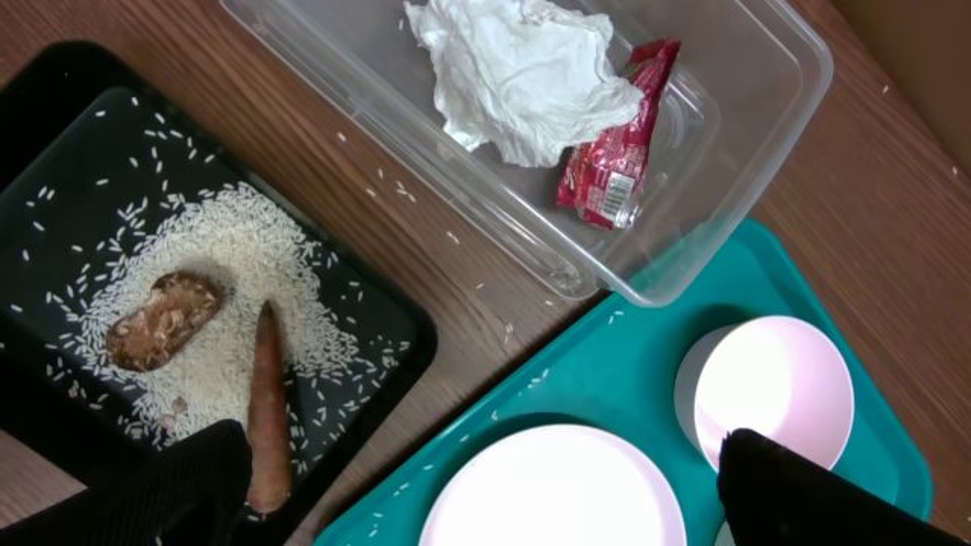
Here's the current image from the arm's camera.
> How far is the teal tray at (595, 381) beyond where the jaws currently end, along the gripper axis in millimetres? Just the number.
213
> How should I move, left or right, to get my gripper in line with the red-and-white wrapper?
right
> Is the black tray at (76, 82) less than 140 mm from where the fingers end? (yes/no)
No
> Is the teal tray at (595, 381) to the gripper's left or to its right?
right
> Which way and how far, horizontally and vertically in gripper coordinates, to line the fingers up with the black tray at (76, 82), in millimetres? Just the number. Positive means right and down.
[-242, -47]
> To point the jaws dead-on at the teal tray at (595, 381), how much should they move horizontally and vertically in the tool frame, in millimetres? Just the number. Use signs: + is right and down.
[77, 152]
